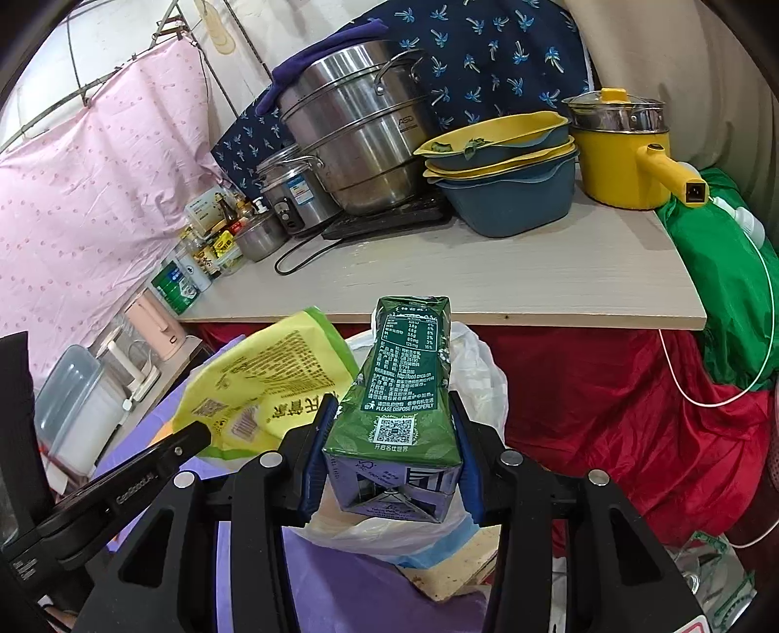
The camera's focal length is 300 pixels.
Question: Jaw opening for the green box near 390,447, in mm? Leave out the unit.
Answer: 38

